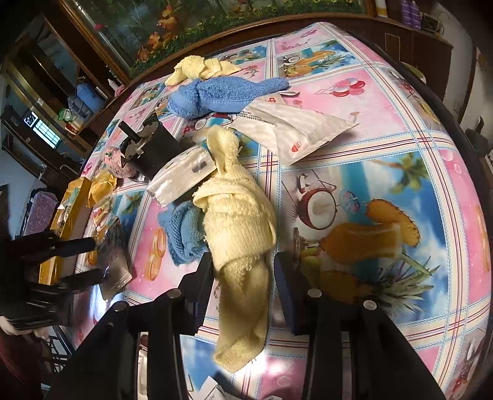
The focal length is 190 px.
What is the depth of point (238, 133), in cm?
20.4
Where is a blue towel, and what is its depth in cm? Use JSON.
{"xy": [223, 93], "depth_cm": 20.4}
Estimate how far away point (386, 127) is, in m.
0.123
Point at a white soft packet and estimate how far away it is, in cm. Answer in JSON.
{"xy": [190, 167], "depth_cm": 13.2}
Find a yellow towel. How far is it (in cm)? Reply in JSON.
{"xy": [240, 217], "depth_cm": 10.9}
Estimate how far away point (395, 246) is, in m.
0.094
